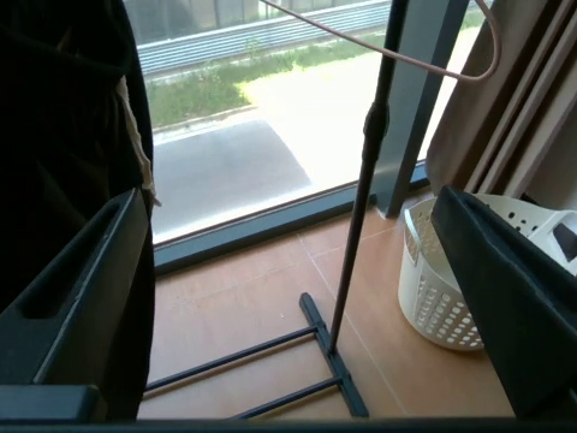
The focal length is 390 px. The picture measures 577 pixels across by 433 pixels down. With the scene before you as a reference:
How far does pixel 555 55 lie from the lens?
1066 mm

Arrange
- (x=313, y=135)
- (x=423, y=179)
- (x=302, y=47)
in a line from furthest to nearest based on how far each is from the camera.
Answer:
(x=423, y=179) → (x=313, y=135) → (x=302, y=47)

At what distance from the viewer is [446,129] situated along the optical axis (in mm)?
1365

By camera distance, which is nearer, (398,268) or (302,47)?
(302,47)

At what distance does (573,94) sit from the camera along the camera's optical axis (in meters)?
1.100

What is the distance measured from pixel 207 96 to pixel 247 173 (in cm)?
32.6

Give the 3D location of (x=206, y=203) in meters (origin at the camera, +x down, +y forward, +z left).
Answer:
(-0.043, 1.300, 0.276)

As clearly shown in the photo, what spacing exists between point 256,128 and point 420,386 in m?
0.883

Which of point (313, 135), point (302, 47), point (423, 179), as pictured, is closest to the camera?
point (302, 47)

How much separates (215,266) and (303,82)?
66.8 cm

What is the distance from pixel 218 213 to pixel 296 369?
0.574m

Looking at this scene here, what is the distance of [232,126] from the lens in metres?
1.115

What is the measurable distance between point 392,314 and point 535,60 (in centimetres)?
83.6

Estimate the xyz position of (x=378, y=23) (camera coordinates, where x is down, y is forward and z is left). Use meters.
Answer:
(-0.519, 1.061, -0.239)

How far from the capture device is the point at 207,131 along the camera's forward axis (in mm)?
1092

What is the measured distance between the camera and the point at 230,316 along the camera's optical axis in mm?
1232

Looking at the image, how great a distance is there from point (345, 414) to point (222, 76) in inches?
37.68

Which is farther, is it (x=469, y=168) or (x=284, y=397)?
(x=469, y=168)

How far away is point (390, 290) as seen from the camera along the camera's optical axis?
1.327m

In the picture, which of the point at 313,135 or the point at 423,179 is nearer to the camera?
the point at 313,135

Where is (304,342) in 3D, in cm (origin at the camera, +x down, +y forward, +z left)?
(38.2, 119.7, -4.8)

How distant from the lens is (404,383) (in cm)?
114.1

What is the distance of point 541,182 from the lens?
1.461 meters
